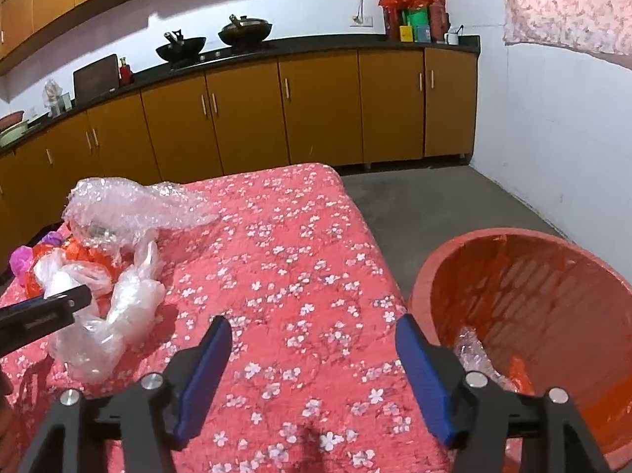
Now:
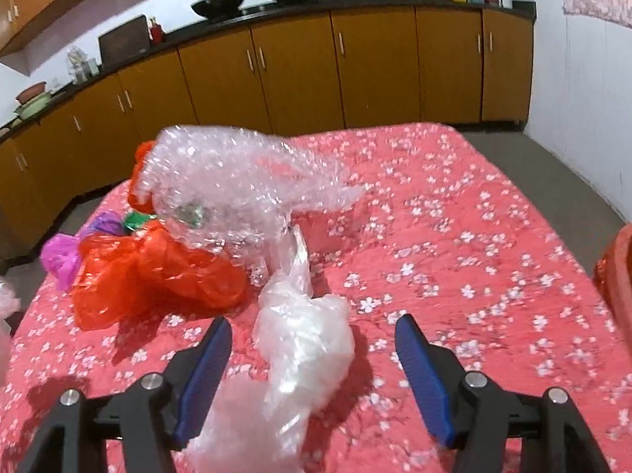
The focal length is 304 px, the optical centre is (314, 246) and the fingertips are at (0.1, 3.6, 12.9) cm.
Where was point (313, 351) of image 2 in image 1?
[126, 303]
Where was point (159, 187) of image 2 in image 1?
[73, 213]
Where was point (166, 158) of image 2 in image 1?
[81, 196]
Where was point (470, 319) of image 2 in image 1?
[248, 303]
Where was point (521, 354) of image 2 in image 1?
[277, 330]
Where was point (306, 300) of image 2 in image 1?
[136, 279]
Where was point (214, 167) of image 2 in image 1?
[112, 202]
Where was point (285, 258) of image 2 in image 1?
[138, 260]
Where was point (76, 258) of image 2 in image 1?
[32, 261]
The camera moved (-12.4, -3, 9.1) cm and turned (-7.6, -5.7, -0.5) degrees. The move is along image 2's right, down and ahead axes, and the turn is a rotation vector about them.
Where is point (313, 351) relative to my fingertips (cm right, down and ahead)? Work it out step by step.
In image 1: (126, 303)
Lens distortion: too large to triangulate
Depth by eye ≈ 12.4 cm
Right of the camera ≈ 0.0 cm
Down from the camera ≈ 4.5 cm
Offset = (right, down, depth) - fingertips = (0.0, 4.5, 12.4) - (0.1, 3.6, 12.9) = (-0.1, 0.9, -0.5) cm
Between the fingers? yes
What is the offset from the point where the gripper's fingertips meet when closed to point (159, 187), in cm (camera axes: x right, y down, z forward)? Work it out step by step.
In image 1: (73, 213)
Lens distortion: too large to triangulate
Depth by eye ≈ 15.7 cm
Right of the camera ≈ -9.0 cm
Down from the camera ≈ -3.4 cm
Offset = (right, down, depth) - fingertips = (-9.0, -3.4, 15.7) - (0.1, 3.6, 12.9) = (-9.1, -7.0, 2.8) cm
Between the fingers? no
